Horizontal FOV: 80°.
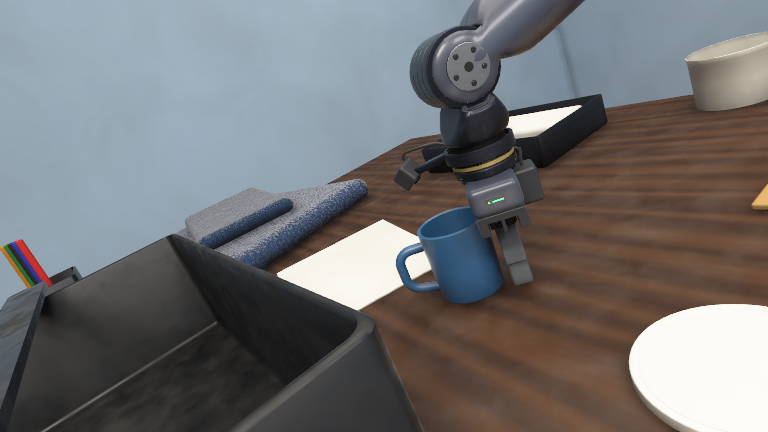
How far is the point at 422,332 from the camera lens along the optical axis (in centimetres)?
47.8

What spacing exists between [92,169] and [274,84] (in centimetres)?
67.2

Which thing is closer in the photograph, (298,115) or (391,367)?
(391,367)

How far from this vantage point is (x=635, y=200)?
566 mm

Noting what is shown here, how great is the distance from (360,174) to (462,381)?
3.298 feet

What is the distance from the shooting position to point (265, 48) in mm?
1679

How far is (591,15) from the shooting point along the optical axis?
96.84 inches

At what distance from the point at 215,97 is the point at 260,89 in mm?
168

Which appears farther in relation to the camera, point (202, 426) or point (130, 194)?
point (130, 194)

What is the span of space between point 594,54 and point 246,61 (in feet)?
6.347

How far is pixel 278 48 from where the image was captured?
5.599 feet

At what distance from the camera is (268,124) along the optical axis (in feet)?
5.571

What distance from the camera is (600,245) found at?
0.502 metres

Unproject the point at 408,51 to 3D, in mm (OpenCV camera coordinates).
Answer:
(110, -739, 2044)

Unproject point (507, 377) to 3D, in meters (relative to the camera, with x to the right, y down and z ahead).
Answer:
(0.101, 0.132, 0.373)

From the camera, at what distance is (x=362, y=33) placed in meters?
1.907

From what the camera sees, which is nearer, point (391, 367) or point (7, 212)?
point (391, 367)

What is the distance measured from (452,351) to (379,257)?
0.285m

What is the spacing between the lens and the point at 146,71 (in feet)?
4.806

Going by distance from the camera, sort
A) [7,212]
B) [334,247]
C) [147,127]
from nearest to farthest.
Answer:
[334,247] → [7,212] → [147,127]

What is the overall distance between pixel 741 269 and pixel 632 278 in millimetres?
82

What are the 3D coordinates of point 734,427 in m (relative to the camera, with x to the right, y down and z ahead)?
(0.200, 0.121, 0.260)

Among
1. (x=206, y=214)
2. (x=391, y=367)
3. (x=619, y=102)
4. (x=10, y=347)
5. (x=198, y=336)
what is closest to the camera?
(x=391, y=367)
